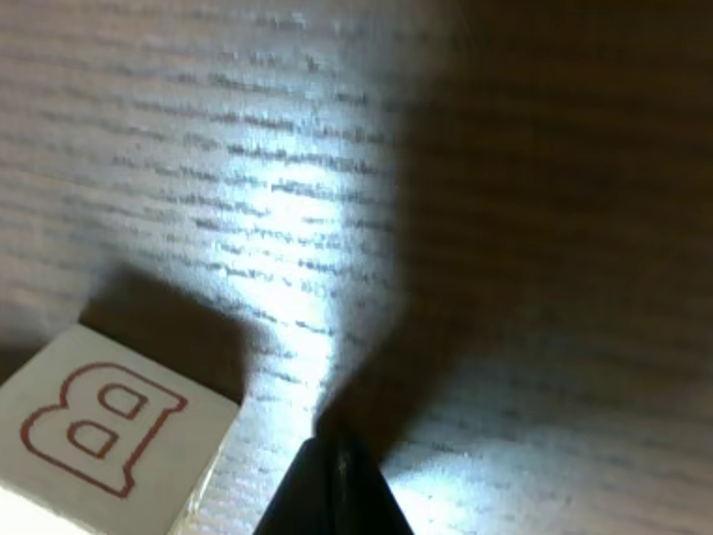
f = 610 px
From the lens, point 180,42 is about 7.0 cm away.
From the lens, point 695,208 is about 6.6 cm away.
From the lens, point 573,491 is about 8.8 cm away.
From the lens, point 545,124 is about 6.5 cm away.
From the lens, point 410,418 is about 8.8 cm away.
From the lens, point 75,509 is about 7.4 cm away.
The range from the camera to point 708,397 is 7.6 cm.
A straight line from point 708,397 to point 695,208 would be 2.5 cm long.
